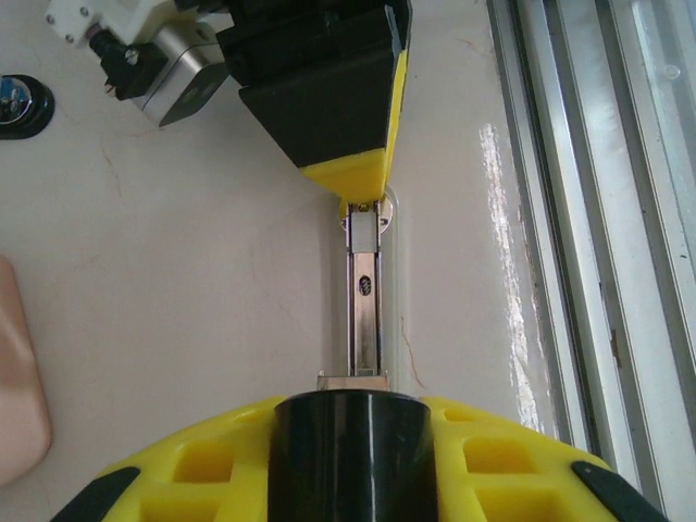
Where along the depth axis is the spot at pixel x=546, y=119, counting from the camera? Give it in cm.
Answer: 23.6 centimeters
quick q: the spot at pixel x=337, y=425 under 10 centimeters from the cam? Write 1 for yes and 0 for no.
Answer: 1
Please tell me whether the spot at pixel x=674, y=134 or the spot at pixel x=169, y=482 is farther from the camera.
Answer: the spot at pixel x=674, y=134
